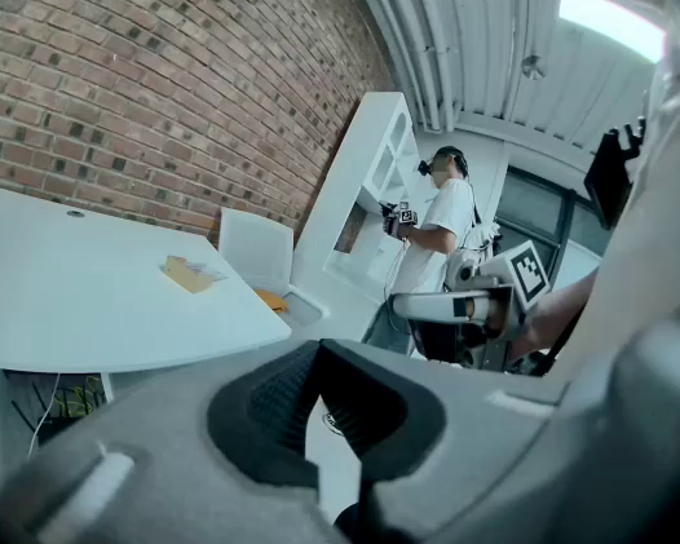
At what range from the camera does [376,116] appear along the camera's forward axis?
93.6cm

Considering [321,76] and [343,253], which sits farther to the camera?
[343,253]

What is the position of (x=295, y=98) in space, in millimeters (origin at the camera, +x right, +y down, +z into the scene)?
(-197, -827, 709)

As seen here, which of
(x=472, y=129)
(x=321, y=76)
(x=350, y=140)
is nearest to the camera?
(x=321, y=76)

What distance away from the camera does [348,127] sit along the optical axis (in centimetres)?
108.8

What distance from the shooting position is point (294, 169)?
939 mm

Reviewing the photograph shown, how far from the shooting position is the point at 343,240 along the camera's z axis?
1.574 meters

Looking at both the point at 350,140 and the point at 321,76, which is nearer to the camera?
the point at 321,76

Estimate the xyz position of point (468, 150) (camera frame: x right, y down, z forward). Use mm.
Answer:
(1471, -1294, 1750)

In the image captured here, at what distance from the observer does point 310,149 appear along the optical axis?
95.4 cm

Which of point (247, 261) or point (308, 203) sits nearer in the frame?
point (247, 261)

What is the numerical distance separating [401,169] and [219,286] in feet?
4.662

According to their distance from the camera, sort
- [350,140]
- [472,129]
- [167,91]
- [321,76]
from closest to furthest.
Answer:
[167,91]
[321,76]
[350,140]
[472,129]

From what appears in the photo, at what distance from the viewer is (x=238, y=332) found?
1.084 feet

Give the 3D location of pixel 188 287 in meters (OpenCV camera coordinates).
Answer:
(-0.318, 0.041, 0.346)

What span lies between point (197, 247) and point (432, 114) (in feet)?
7.560

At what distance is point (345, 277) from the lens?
3.693 ft

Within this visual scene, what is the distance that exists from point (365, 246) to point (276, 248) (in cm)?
91.9

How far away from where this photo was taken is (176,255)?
440 mm

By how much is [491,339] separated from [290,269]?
0.987 metres

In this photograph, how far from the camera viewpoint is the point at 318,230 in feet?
3.545

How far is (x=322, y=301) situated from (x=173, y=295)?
30.67 inches

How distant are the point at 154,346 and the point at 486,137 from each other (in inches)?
114.14
